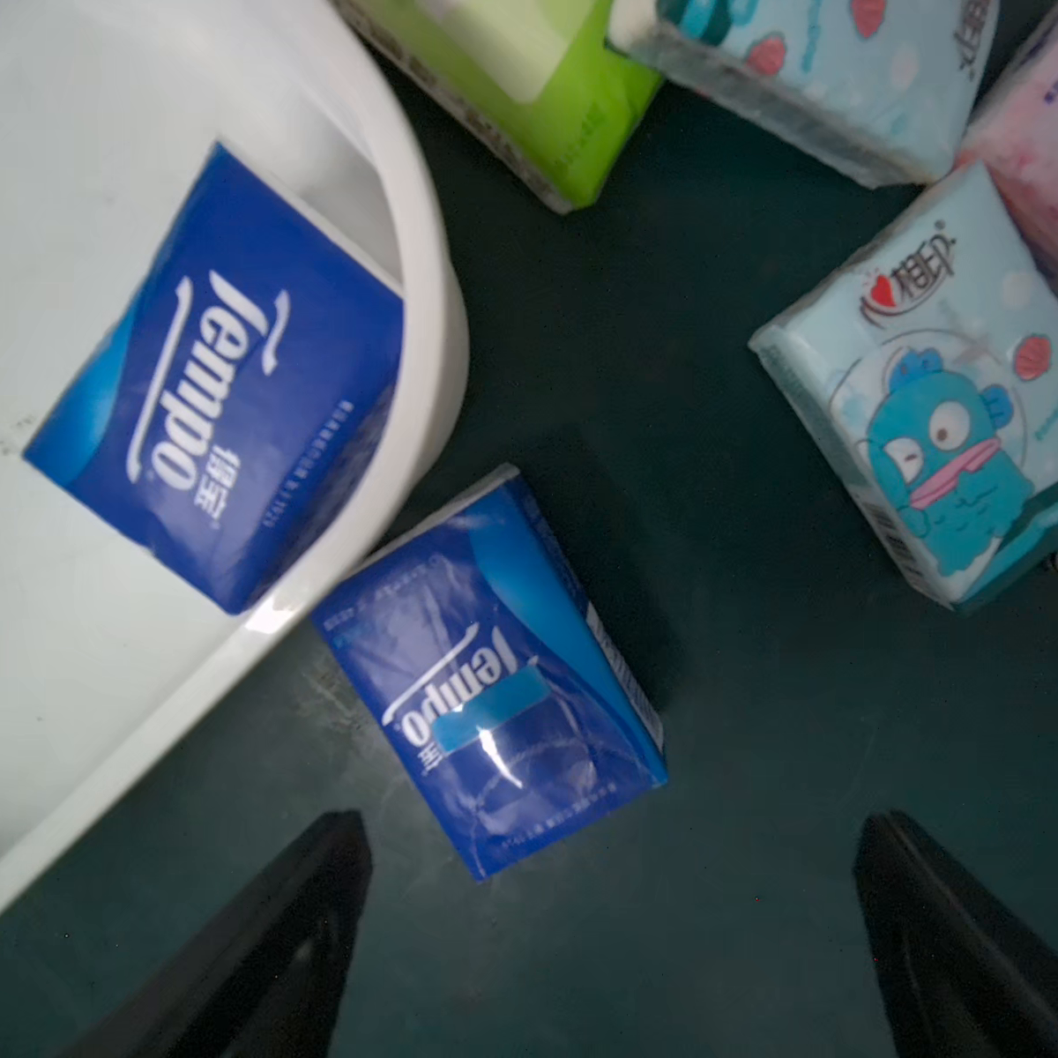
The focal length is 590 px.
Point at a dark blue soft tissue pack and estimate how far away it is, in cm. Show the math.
Position in the image: (214, 428)
Edge pixels: (142, 545), (335, 235)
Size in the image = √((335 - 142)² + (545 - 235)²) = 365 px
Physical size ≈ 6.4 cm
Depth = focal length × physical size / size in the image = 590 × 6.4 / 365 = 10.3 cm
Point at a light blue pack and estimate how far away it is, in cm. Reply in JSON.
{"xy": [931, 368], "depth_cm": 12.1}
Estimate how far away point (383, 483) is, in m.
0.091
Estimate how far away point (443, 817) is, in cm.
12.9
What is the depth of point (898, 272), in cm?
11.9
